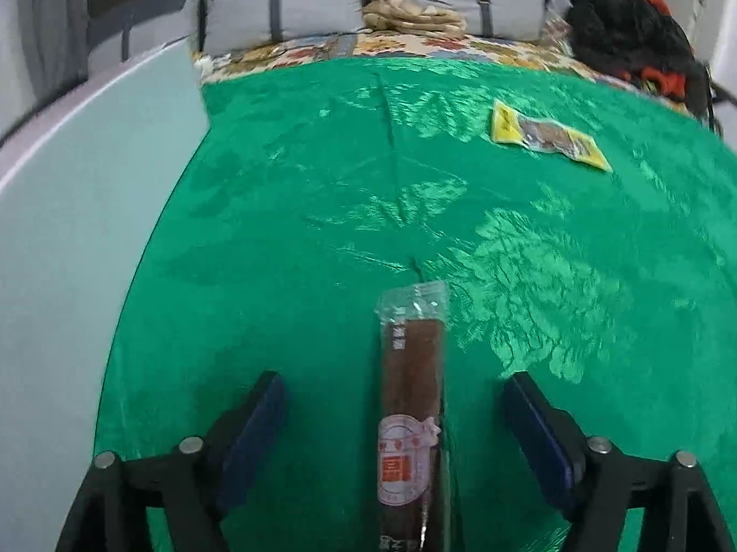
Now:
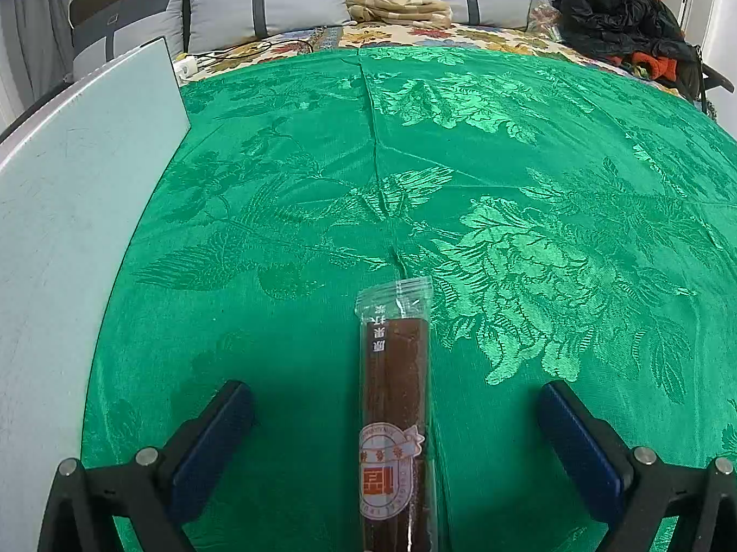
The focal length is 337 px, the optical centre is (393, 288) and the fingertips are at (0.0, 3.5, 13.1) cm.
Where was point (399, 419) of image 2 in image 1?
[418, 411]
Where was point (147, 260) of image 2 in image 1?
[170, 254]
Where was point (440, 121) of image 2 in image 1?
[456, 135]
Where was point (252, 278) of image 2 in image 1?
[275, 277]
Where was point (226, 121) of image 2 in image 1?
[246, 124]
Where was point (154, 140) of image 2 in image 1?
[175, 139]
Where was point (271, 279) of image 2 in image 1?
[294, 278]
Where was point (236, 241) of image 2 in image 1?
[259, 241]
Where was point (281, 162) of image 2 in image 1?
[302, 167]
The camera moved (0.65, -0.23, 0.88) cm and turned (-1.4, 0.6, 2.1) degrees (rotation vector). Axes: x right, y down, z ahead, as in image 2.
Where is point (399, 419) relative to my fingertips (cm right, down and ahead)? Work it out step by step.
In image 1: (418, 411)
Lens distortion: small
With the camera's turn undone = (418, 411) rotated by (1.4, -0.6, -2.1) degrees = (419, 401)
Shift in x = 419 − 399 = 20 px
Pixels from centre = 419 − 393 = 26 px
Depth = (focal length × move right − pixels from centre × move ahead) / shift = (337 × 0.65 − 26 × 0.88) / 20 = (219.05 − 22.88) / 20 = 196.17 / 20 = 9.8 cm
Right of the camera ≈ 0.2 cm
Down from the camera ≈ 4.0 cm
From the fingertips = (right, down, depth) − fingertips = (0.2, 4.0, 9.8) − (0.0, 3.5, 13.1) = (0.2, 0.5, -3.3) cm
Between the fingers? maybe
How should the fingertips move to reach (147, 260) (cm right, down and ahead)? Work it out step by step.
In image 1: (170, 254)
Lens distortion: too large to triangulate
Estimated depth ≈ 15.2 cm
Right of the camera ≈ -13.9 cm
Down from the camera ≈ -1.6 cm
From the fingertips = (right, down, depth) − fingertips = (-13.9, -1.6, 15.2) − (0.0, 3.5, 13.1) = (-13.9, -5.1, 2.1) cm
Between the fingers? no
